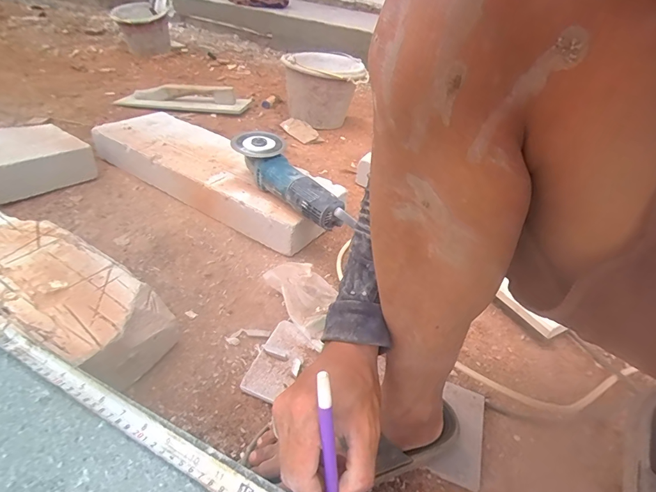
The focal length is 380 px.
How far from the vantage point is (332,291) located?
0.660 meters

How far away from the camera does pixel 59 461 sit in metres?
0.305

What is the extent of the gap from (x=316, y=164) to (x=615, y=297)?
2.942ft

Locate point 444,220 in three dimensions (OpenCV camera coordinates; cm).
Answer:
(6.7, -1.5, 21.8)

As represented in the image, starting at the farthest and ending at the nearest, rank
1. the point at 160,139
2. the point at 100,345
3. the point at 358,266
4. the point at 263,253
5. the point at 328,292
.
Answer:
the point at 160,139 > the point at 263,253 > the point at 328,292 > the point at 100,345 > the point at 358,266

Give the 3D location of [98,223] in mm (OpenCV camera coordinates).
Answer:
(-462, -44, 765)

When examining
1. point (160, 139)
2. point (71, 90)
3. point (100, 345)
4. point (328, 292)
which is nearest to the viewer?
point (100, 345)

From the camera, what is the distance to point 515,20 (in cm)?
14.4

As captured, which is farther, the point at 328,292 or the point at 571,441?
the point at 328,292

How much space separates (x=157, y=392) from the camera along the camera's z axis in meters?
0.484

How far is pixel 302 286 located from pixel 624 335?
1.454ft

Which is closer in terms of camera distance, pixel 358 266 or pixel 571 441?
pixel 358 266

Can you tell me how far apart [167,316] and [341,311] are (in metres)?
0.286

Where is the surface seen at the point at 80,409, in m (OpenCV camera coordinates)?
(-0.220, 0.146, 0.338)

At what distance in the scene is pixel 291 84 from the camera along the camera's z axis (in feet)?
4.119

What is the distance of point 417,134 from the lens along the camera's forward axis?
195 mm

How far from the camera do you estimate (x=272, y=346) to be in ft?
1.800

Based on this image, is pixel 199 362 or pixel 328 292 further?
pixel 328 292

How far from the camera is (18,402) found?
339 millimetres

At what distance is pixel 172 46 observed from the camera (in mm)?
2163

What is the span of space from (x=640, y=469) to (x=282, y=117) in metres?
1.315

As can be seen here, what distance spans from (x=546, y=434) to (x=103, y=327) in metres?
0.566

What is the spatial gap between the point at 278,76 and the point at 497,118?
6.268 feet
